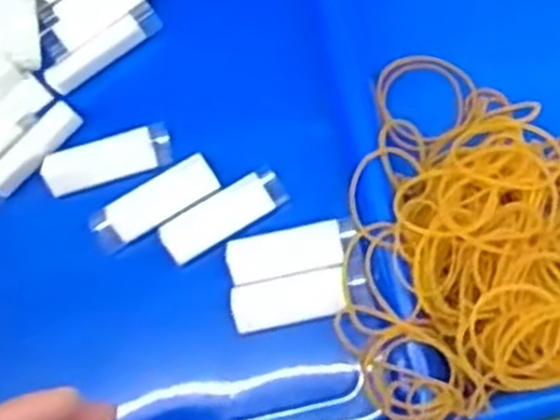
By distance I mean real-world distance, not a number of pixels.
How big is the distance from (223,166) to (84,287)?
3.61 inches

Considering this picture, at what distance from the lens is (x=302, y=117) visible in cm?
45.2

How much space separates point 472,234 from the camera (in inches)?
14.78

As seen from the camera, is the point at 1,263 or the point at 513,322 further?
the point at 1,263

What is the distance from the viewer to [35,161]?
45.0cm

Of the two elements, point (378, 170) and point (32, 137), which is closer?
point (378, 170)

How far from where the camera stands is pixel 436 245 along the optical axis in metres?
0.382

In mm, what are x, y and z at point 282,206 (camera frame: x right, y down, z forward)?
(2, -2, 435)

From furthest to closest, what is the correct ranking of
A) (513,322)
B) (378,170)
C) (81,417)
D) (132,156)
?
(132,156), (378,170), (513,322), (81,417)

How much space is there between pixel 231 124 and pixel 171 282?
87mm

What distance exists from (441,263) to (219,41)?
0.173m

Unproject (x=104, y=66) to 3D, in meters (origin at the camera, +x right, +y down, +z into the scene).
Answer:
(-0.094, -0.078, 0.461)

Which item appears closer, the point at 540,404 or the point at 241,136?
the point at 540,404

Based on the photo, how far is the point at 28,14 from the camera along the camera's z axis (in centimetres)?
46.4

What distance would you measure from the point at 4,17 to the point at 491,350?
305 mm

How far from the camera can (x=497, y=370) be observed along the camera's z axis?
365 mm

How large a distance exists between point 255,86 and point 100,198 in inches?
3.86

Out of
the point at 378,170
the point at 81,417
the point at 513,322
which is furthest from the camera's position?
the point at 378,170

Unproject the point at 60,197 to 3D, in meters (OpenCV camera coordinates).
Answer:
(-0.111, -0.008, 0.447)

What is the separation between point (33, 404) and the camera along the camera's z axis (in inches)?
11.86

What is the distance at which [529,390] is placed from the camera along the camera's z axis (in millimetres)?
377

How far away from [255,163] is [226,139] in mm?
20

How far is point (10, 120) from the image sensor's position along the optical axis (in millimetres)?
453
